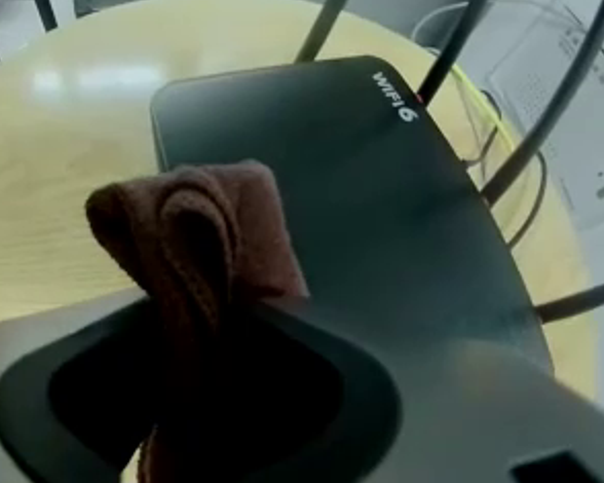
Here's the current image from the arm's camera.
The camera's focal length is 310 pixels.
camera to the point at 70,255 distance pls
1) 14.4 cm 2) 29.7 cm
1
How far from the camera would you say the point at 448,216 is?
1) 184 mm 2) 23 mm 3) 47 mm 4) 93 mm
1
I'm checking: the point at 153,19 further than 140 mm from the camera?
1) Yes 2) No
1
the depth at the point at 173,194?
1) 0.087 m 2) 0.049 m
1
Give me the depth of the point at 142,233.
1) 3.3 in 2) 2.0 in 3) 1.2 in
1
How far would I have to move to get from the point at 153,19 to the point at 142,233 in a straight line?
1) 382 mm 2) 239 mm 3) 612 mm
2
